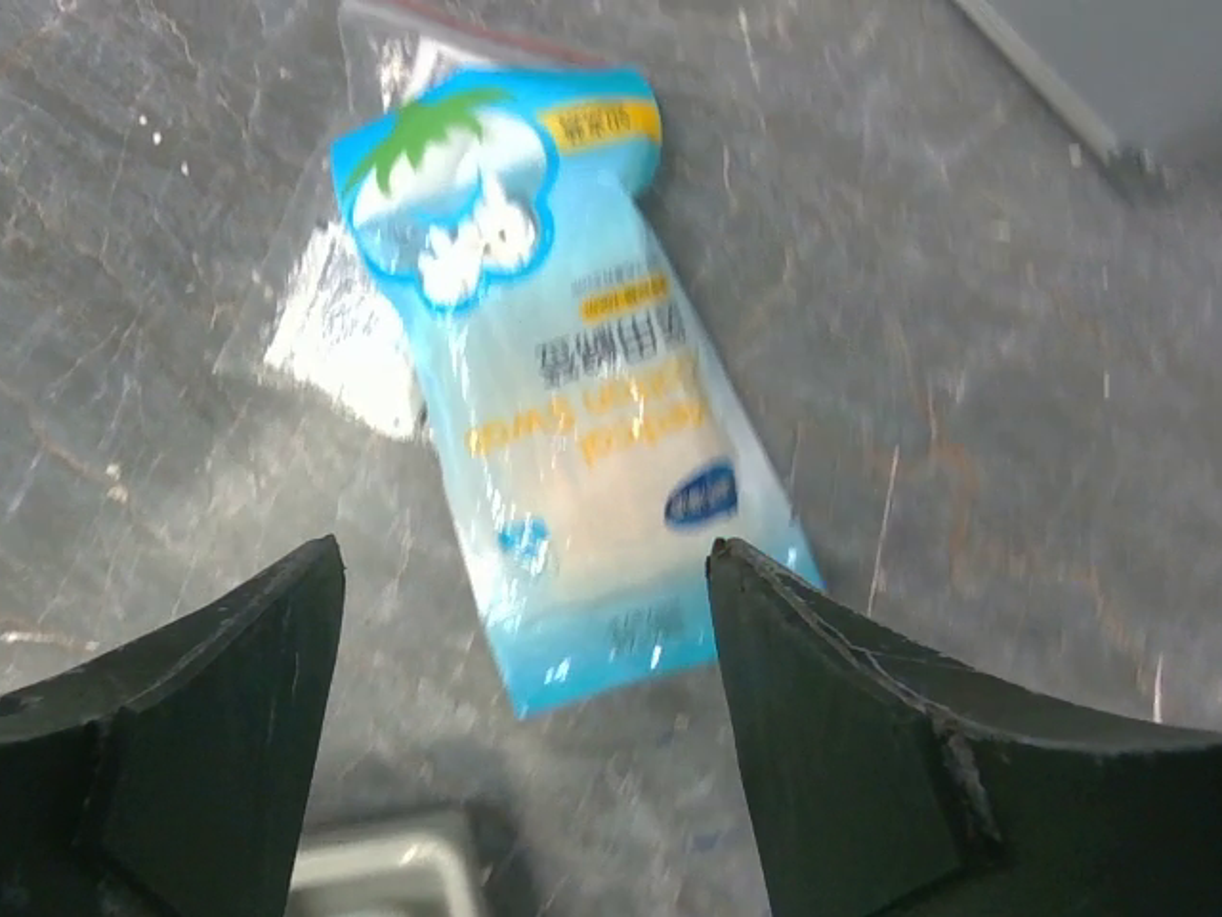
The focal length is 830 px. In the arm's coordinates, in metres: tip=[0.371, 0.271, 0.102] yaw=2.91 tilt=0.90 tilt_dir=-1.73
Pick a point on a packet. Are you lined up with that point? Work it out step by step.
Packet: at (606, 469)
Where the gripper would land, going straight down: (554, 525)
Gap right in the picture ≈ 0.014 m
Gap up in the picture ≈ 0.016 m
Picture right, in the arm's axes = (cos(yaw), sin(yaw)) = (cos(2.91), sin(2.91)) = (-0.973, 0.230)
Picture up, in the arm's axes = (-sin(yaw), cos(yaw)) = (-0.230, -0.973)
Move = gap right × picture right + gap up × picture up = 0.014 × (-0.973, 0.230) + 0.016 × (-0.230, -0.973) = (-0.017, -0.012) m
Target = tip + move = (0.371, 0.271) + (-0.017, -0.012) = (0.354, 0.259) m
Length of the move = √((-0.017)² + (-0.012)²) = 0.021 m
Lined up (within 0.02 m)? 0.021 ≥ 0.02, so no
